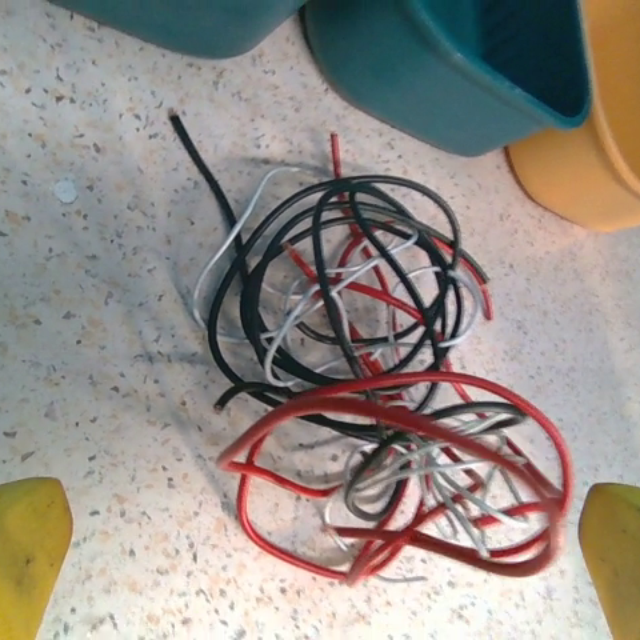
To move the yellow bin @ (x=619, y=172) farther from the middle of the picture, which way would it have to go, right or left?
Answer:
right
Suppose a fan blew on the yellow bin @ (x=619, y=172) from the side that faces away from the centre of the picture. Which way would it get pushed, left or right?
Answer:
left
